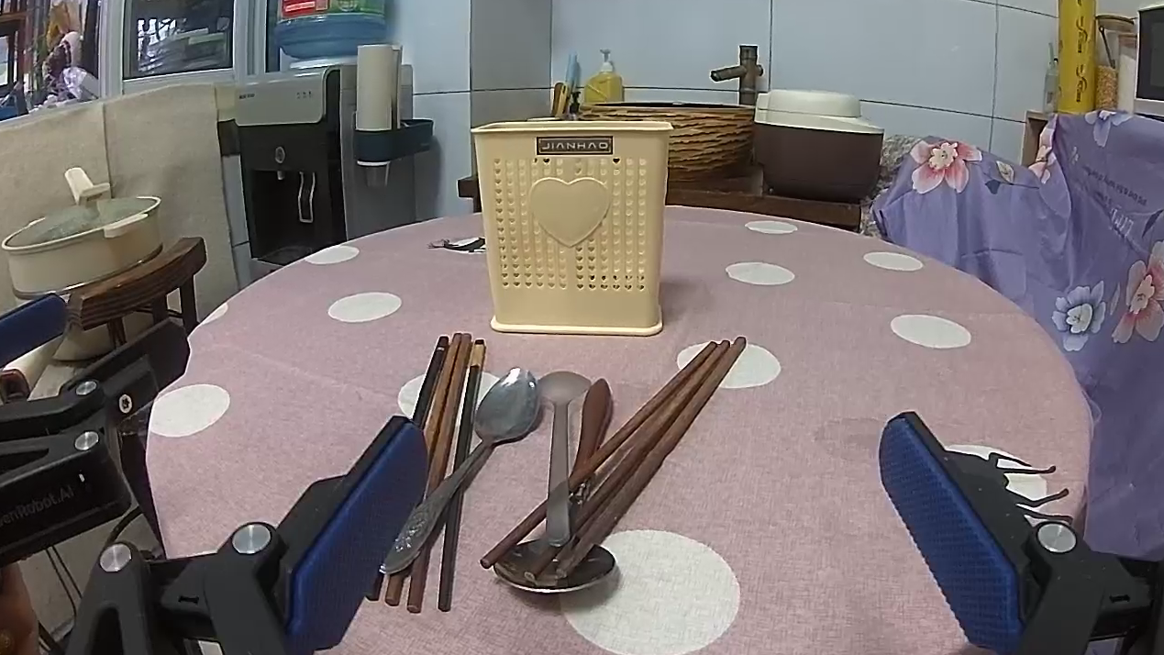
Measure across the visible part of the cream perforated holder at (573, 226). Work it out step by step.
True span ≈ 13.1 cm
Edge pixels: (483, 226), (662, 228)
Span in pixels = √((662 − 483)² + (228 − 226)²) = 179 px
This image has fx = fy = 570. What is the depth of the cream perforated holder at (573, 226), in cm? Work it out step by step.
Distance from the camera = focal length × true span ÷ span in pixels = 570 × 13.1 ÷ 179 = 41.7 cm
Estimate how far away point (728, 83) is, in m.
1.381
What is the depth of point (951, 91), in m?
1.241
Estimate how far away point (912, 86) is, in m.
1.266
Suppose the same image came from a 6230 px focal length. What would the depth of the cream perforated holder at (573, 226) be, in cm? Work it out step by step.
Distance from the camera = focal length × true span ÷ span in pixels = 6230 × 13.1 ÷ 179 = 455.9 cm
